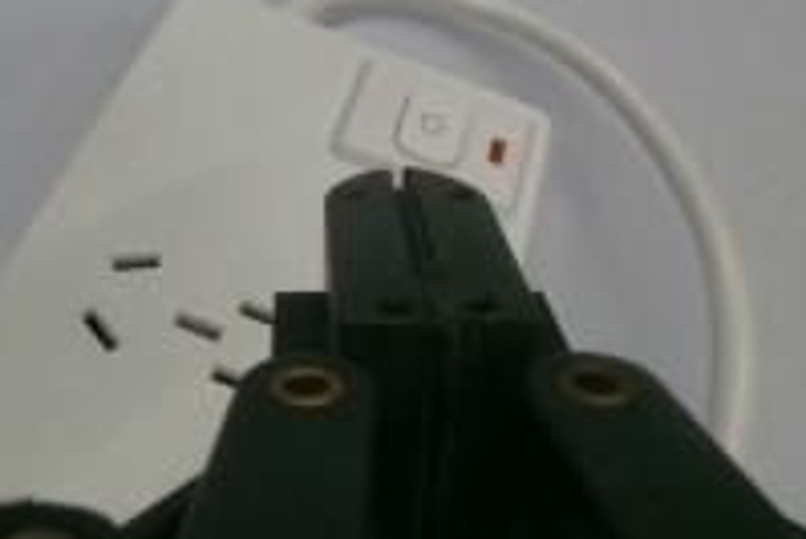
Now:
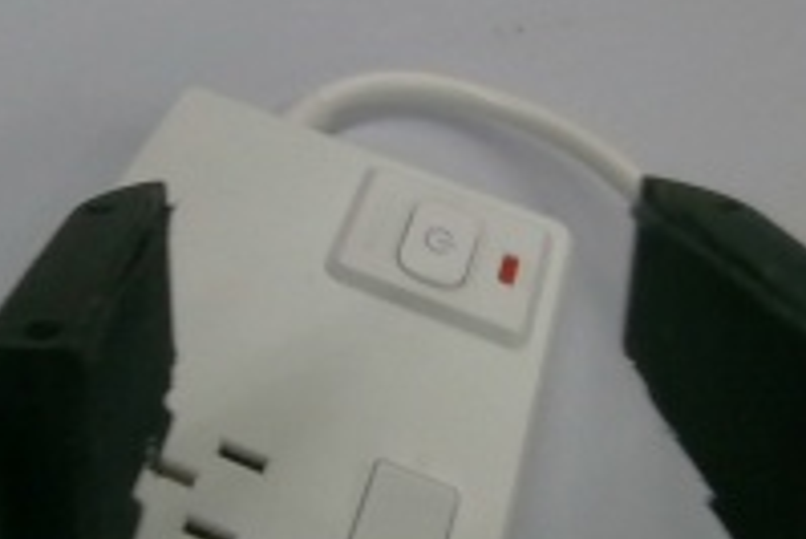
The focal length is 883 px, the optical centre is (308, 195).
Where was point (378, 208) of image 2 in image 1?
[377, 95]
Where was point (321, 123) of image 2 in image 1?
[317, 16]
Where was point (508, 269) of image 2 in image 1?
[496, 151]
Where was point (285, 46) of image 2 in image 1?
out of view
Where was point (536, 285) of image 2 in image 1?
[522, 166]
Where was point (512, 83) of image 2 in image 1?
out of view
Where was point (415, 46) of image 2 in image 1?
out of view
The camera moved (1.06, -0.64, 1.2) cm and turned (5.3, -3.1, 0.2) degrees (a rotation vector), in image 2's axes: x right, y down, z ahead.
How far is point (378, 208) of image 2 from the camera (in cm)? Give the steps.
In image 1: (377, 95)
Lens distortion: small
With the camera's turn undone = (377, 95) rotated by (-5.3, 3.1, -0.2) degrees = (425, 176)
Shift in x = 425 - 378 = 47 px
Pixels from centre = 425 - 308 = 117 px
Depth = (focal length * move right - pixels from centre * move ahead) / shift = (883 * 1.06 - 117 * 1.2) / 47 = (935.98 - 140.4) / 47 = 795.58 / 47 = 16.9 cm
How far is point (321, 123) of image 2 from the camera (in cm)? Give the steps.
In image 1: (317, 16)
Lens distortion: small
With the camera's turn undone = (317, 16) rotated by (-5.3, 3.1, -0.2) degrees = (364, 99)
Shift in x = 364 - 321 = 43 px
Pixels from centre = 364 - 308 = 56 px
Depth = (focal length * move right - pixels from centre * move ahead) / shift = (883 * 1.06 - 56 * 1.2) / 43 = (935.98 - 67.2) / 43 = 868.78 / 43 = 20.2 cm
